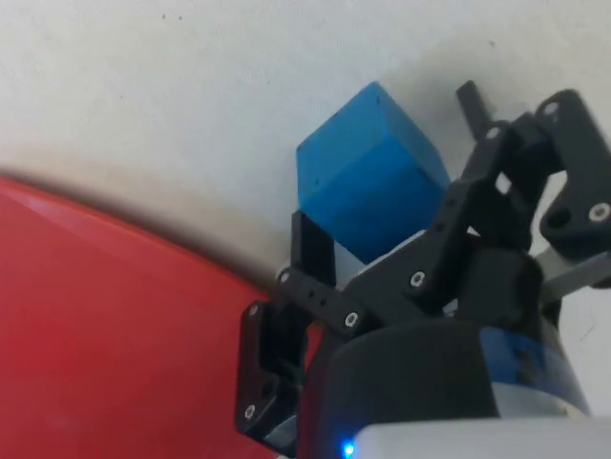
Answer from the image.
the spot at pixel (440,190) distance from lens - 23 centimeters
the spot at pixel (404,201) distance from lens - 23 centimeters
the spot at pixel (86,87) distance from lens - 25 centimeters
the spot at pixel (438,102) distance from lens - 26 centimeters
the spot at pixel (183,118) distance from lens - 26 centimeters
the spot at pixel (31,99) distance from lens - 25 centimeters
